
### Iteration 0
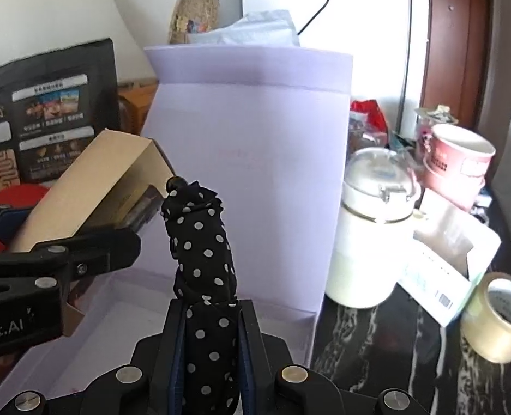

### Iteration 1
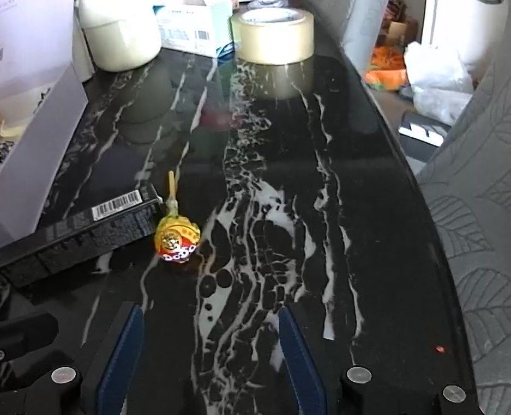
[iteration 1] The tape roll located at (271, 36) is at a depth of 352 mm.
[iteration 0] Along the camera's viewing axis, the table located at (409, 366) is 289 mm out.
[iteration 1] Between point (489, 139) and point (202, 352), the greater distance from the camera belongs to point (489, 139).
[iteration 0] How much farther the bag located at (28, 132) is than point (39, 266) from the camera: 188 mm.
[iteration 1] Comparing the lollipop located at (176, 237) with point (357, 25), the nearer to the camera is the lollipop located at (176, 237).
